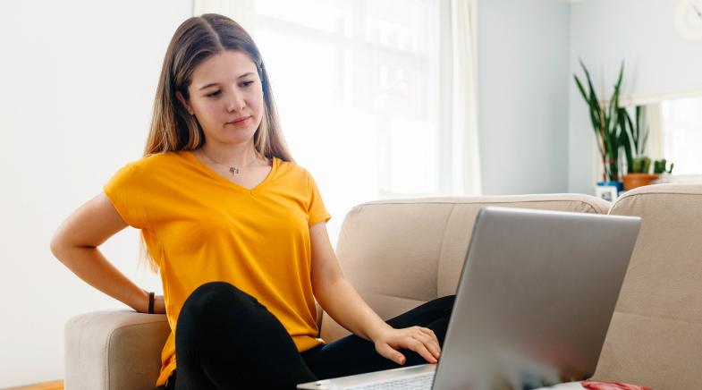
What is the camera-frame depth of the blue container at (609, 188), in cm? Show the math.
Edges: (596, 185), (622, 188)
Actual size across the view ≈ 20.2 cm
Size in pixels = √((622 − 596)² + (188 − 185)²) = 26 px
Focal length ≈ 630 px
Depth = focal length × actual size / size in pixels = 630 × 20.2 / 26 = 489.5 cm
